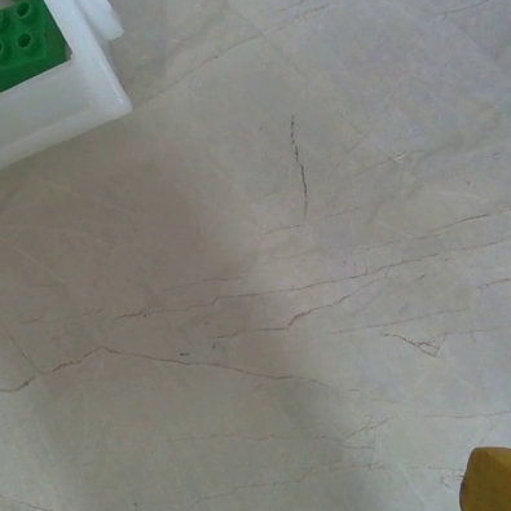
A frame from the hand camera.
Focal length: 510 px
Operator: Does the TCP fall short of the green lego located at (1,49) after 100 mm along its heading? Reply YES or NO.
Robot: YES
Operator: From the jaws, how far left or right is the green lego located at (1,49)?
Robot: Around 3.8 in to the left.
